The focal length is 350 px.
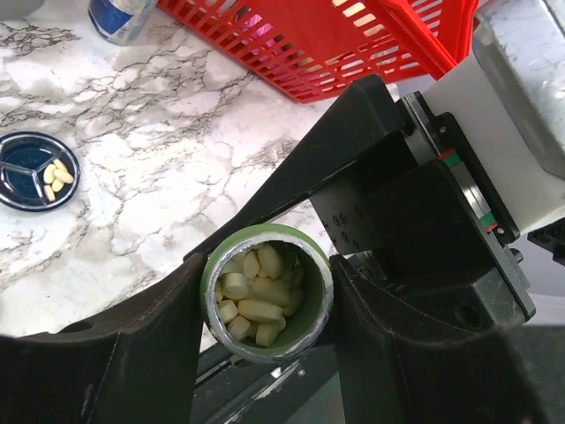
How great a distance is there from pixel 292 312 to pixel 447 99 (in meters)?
0.094

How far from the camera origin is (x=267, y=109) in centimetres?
50.1

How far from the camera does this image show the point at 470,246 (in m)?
0.116

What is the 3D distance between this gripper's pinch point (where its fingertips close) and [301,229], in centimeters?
38.1

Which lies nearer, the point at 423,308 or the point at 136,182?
the point at 423,308

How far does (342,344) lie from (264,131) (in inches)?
16.36

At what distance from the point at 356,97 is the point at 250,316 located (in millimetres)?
84

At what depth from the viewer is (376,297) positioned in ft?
0.311

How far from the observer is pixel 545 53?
6.7 cm

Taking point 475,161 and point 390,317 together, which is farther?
point 475,161

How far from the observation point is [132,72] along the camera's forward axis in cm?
38.8

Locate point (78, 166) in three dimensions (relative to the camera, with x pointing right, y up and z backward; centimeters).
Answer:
(-20.4, 4.9, -33.8)

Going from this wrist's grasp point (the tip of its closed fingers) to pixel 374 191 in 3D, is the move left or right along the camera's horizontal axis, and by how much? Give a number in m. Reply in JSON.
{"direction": "right", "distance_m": 0.045}

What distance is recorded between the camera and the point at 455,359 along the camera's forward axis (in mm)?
46

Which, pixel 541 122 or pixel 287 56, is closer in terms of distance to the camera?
pixel 541 122

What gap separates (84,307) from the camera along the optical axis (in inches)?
13.70

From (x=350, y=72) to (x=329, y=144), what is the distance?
0.334 meters

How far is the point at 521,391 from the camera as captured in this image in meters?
0.035

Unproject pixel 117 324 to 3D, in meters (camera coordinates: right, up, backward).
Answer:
(-0.037, -0.024, -0.075)

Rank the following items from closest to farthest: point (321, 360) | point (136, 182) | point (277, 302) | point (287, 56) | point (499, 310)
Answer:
point (499, 310), point (277, 302), point (136, 182), point (287, 56), point (321, 360)

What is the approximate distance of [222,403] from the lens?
17.12 inches

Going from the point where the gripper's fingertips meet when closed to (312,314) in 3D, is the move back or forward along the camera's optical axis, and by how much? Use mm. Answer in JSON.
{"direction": "back", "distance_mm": 23}

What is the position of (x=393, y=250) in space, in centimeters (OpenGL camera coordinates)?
(4.8, -1.5, -15.3)

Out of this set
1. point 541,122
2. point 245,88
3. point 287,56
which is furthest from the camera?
point 245,88

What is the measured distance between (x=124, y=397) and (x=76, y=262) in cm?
33.1

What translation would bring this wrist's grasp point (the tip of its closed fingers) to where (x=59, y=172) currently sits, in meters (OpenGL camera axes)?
(-0.209, 0.060, -0.178)

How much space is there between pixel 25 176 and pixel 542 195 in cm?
38.4
